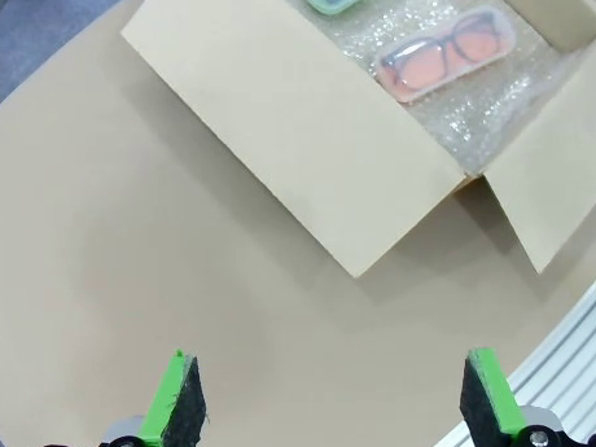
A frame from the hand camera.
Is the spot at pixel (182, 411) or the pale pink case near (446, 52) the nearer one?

The spot at pixel (182, 411) is nearer the lens.

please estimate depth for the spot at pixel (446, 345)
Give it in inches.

I'd estimate 17.1 in.

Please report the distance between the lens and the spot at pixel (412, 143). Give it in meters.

That's 0.365 m.

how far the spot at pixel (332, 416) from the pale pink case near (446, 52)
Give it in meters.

Roughly 0.387 m in a straight line.

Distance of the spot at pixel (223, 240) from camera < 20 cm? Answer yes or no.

No

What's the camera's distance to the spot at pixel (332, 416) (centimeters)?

About 42.4 cm.

